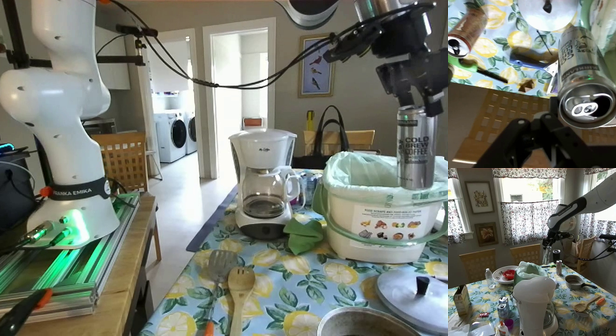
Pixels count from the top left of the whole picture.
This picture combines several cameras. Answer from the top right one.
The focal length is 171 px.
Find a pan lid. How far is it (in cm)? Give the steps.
Location: (548, 18)
Opposite edges: (522, 15), (573, 15)
Size in the image = 573 - 522 = 51 px
True size ~ 13.9 cm
Depth = focal length * true size / size in the image = 171 * 13.9 / 51 = 46.6 cm
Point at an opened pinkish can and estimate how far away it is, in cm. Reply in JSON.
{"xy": [468, 29], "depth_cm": 38.9}
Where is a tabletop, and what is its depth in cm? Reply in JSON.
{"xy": [495, 52], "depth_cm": 56.4}
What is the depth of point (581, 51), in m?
0.18
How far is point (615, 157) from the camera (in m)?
0.09
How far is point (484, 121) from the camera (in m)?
0.80
